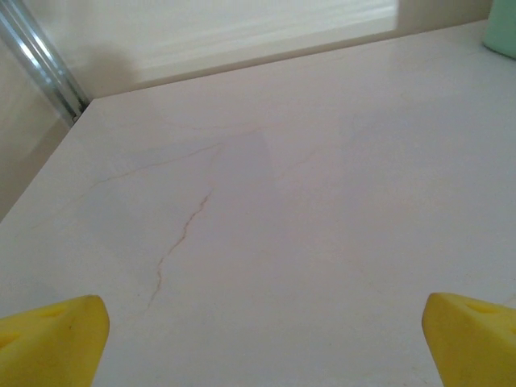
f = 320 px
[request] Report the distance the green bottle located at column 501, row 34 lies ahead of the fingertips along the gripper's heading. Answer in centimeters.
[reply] around 25.5 centimeters
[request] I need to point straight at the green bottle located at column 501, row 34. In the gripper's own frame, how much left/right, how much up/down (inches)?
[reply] 8.6 inches to the right, 3.1 inches up
